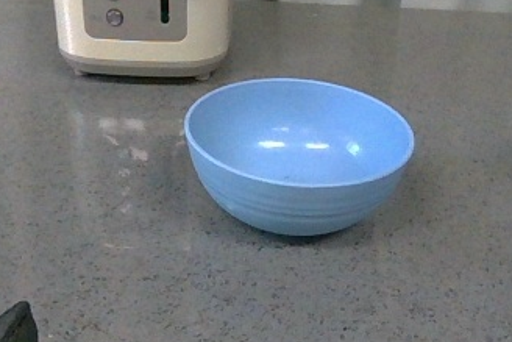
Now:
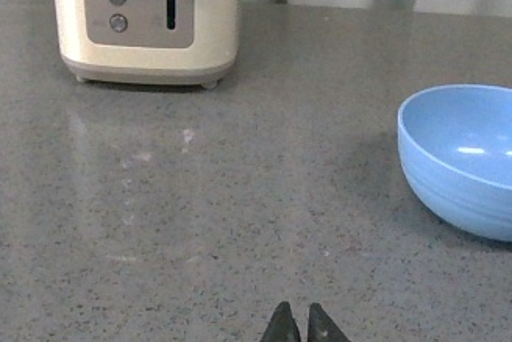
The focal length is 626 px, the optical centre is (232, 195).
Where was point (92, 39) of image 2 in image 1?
[90, 34]
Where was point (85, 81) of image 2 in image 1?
[83, 75]
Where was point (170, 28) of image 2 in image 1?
[164, 22]
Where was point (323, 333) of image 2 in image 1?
on the gripper
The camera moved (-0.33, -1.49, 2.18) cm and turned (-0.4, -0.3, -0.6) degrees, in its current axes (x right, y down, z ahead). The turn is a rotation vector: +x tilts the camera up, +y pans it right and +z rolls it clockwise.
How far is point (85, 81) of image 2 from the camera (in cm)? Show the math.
Match in image 1: (83, 75)
Lens distortion: small
Corrected for the turn = (83, 75) rotated by (0.4, 0.3, 0.6) degrees = (88, 69)
Shift in y = 69 - 81 = -12 px
Pixels from centre = 69 - 195 = -126 px
Depth = (focal length * move down - pixels from centre * move ahead) / shift = (626 * (-1.49) - (-126) * 2.18) / (-12) = (-932.74 - (-274.68)) / (-12) = -658.06 / (-12) = 54.8 cm
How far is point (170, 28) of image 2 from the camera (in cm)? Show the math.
Match in image 1: (164, 22)
Lens distortion: small
Corrected for the turn = (164, 22) rotated by (0.4, 0.3, 0.6) degrees = (169, 17)
Shift in y = 17 - 28 = -11 px
Pixels from centre = 17 - 195 = -178 px
Depth = (focal length * move down - pixels from centre * move ahead) / shift = (626 * (-1.49) - (-178) * 2.18) / (-11) = (-932.74 - (-388.04)) / (-11) = -544.7 / (-11) = 49.5 cm
